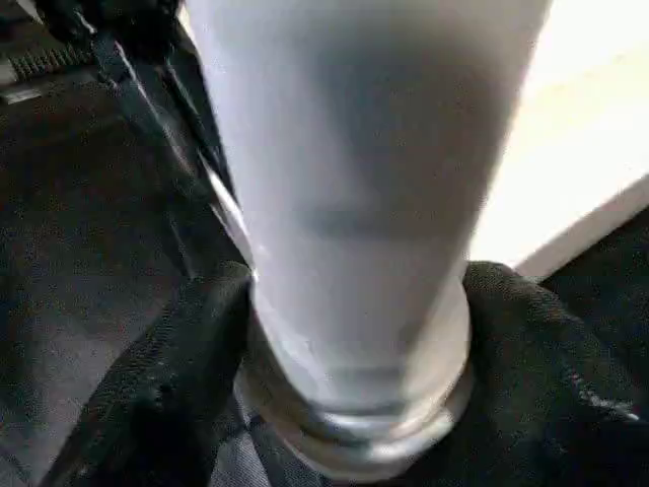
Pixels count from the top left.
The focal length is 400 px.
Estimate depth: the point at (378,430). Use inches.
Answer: 3.2 in
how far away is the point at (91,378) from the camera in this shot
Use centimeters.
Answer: 12.5 cm
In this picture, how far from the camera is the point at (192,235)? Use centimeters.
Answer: 16.2 cm
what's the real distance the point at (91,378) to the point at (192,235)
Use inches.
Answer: 2.4 in
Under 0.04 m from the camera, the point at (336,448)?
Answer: no
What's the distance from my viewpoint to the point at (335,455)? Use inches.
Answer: 3.3 in
